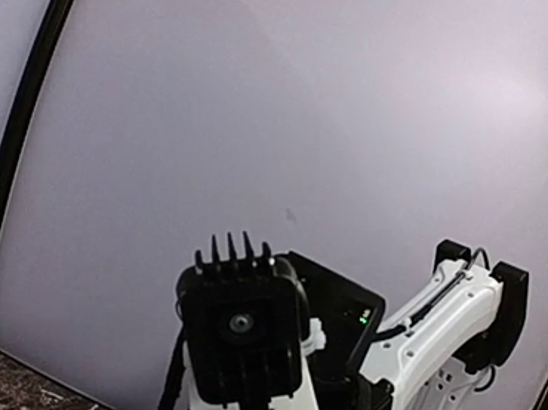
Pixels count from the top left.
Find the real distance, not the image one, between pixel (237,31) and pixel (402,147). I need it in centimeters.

Looks like 31.2cm.

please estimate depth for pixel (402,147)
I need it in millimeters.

I'd estimate 743mm.

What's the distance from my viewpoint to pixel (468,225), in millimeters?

It's roughly 734mm from the lens.

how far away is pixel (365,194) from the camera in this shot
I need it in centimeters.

I'd say 75.4cm.

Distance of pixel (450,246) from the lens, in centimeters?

46.8cm from the camera.

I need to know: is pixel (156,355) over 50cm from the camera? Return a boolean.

true

